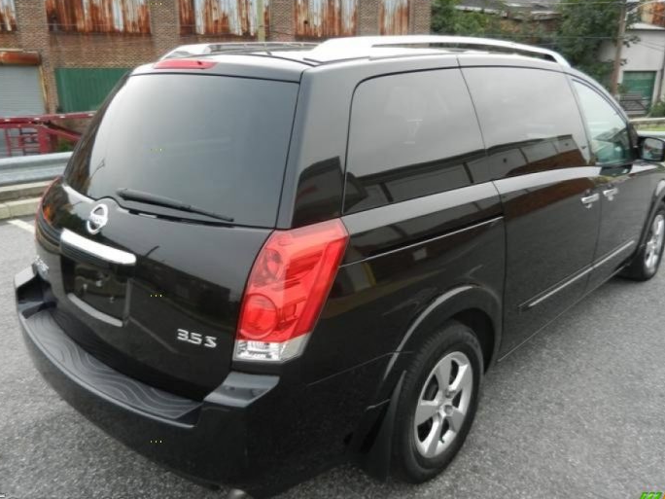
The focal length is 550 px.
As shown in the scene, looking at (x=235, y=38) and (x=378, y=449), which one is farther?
(x=235, y=38)

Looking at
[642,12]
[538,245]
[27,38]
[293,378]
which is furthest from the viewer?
[642,12]

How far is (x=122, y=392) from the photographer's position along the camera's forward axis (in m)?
2.04

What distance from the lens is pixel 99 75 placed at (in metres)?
25.3

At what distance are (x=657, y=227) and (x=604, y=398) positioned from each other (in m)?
2.44

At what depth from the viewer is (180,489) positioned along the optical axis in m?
2.40

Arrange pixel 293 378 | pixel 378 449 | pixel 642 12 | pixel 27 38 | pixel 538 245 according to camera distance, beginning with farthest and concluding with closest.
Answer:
pixel 642 12, pixel 27 38, pixel 538 245, pixel 378 449, pixel 293 378

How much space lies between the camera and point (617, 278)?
497cm

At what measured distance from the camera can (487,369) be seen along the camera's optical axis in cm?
278

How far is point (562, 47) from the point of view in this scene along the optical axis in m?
36.5

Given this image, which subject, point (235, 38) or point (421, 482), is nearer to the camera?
point (421, 482)

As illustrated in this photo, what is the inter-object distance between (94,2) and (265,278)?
89.5ft

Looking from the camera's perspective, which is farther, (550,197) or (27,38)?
(27,38)

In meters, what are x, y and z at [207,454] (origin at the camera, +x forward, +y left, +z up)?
(1.80, 0.40, -0.66)

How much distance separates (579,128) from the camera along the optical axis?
133 inches

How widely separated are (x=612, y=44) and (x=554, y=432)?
39233mm

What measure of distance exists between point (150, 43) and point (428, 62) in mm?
26723

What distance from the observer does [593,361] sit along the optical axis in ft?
11.5

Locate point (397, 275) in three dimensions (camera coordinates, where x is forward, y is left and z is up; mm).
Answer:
(2035, -239, -97)

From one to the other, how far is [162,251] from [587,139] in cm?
275

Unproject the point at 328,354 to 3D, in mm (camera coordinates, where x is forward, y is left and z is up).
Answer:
(1859, 14, -353)

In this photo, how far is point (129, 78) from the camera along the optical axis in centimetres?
258

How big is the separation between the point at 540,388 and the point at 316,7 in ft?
93.9
